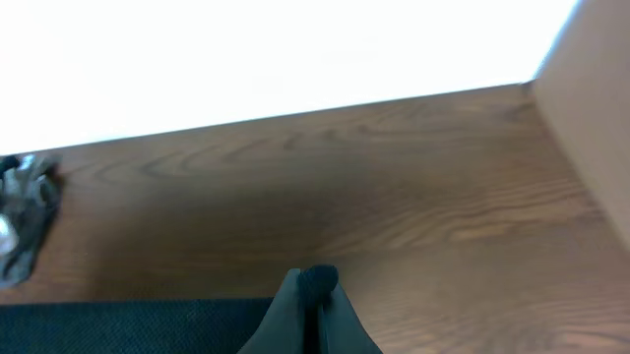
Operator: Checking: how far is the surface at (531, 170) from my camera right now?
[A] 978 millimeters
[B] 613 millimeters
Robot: B
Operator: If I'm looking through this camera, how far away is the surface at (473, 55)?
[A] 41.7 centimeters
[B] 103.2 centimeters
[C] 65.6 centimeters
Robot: C
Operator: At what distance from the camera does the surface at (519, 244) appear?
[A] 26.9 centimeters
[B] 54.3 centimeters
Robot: B
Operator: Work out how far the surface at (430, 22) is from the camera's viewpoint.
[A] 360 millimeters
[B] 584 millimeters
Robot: B
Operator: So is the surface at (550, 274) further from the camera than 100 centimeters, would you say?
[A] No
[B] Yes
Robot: A
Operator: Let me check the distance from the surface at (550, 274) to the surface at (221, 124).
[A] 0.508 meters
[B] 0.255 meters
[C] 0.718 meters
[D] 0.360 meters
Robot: C
